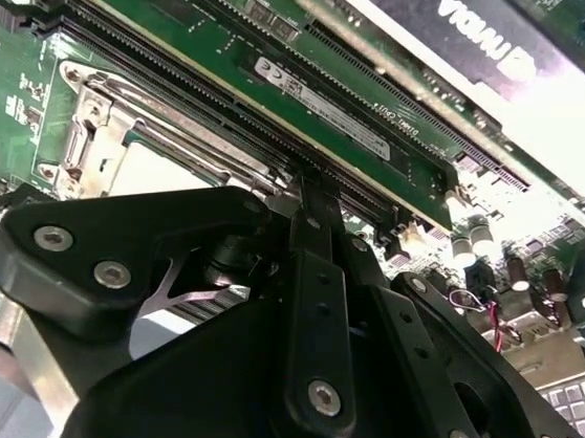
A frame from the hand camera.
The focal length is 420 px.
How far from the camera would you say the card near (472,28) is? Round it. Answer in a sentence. In this image, the depth of the card near (472,28) is roughly 5 cm.
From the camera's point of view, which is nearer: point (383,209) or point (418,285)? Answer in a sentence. Between point (383,209) and point (418,285), the one that comes first in depth is point (418,285).
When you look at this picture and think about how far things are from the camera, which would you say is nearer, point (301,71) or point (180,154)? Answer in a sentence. Of point (301,71) and point (180,154), the lower depth value goes to point (301,71).
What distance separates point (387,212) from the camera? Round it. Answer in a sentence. Seen from the camera, point (387,212) lies at a depth of 16 cm.
